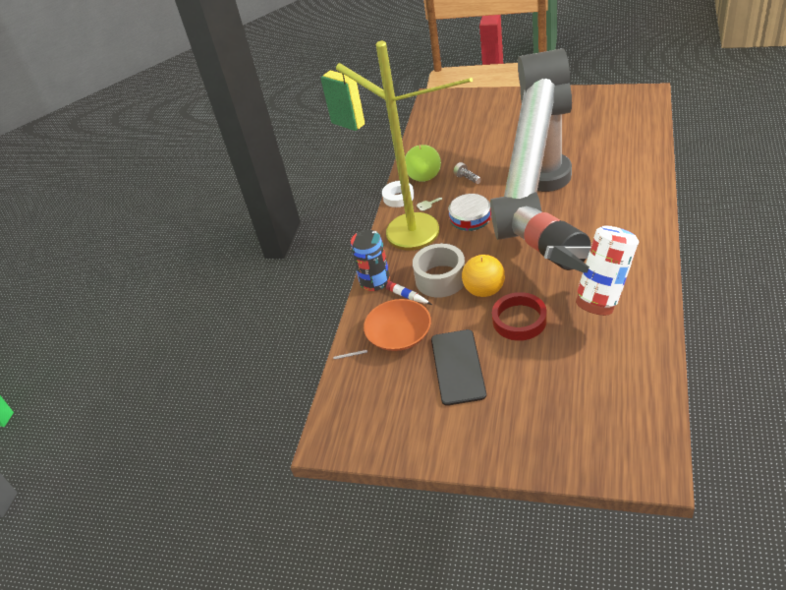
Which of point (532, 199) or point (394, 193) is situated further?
point (394, 193)

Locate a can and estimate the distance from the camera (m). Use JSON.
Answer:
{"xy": [470, 212], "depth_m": 1.605}

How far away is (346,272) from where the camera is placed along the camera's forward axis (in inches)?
115.21

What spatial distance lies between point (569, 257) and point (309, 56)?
10.340 feet

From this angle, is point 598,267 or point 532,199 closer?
point 598,267

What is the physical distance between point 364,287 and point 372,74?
2625mm

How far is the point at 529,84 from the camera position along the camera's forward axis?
1.523 metres

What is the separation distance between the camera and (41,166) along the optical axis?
148.37 inches

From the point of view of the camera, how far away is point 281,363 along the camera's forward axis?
104.57 inches

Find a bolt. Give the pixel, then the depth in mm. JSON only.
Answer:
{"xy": [465, 172], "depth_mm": 1727}

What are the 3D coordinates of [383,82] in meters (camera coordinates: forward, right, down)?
(1.392, -0.016, -0.369)

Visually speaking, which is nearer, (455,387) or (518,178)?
(455,387)

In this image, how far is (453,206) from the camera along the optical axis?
5.336 ft

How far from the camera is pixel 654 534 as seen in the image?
2.047 meters

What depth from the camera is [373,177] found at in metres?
3.319

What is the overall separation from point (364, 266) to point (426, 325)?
16.6 cm

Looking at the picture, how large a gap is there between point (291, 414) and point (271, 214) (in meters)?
0.782

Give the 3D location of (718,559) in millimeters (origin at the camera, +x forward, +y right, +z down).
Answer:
(1978, 803, 651)

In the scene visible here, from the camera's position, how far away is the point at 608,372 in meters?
1.318
